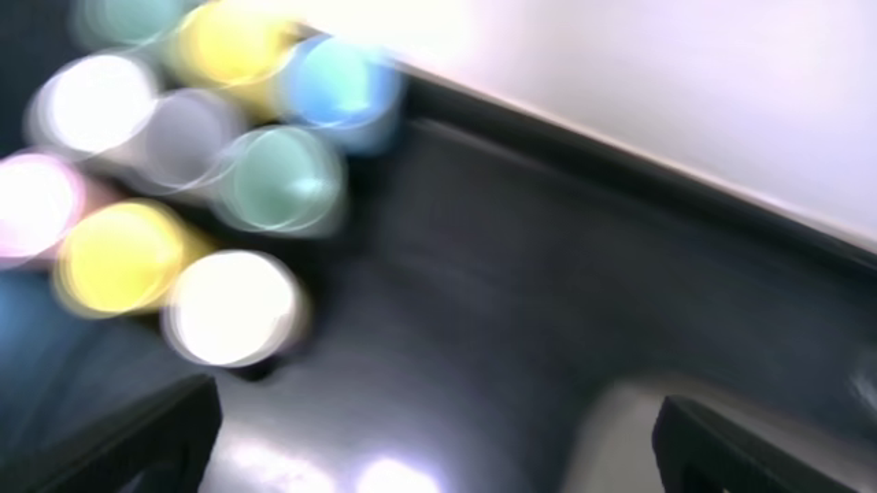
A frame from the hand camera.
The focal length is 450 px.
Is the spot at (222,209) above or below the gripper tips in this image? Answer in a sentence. In the image, the spot at (222,209) is above the gripper tips.
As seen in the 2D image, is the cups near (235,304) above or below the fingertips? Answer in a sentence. In the 2D image, the cups near (235,304) is above the fingertips.
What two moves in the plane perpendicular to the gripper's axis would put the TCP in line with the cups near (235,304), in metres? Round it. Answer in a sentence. To line the gripper up with the cups near (235,304) in its own frame, it should move 0.15 metres left and 0.11 metres down.
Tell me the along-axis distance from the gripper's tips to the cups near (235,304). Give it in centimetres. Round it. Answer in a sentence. The remaining forward travel before the fingers are even with the cups near (235,304) is 19 centimetres.
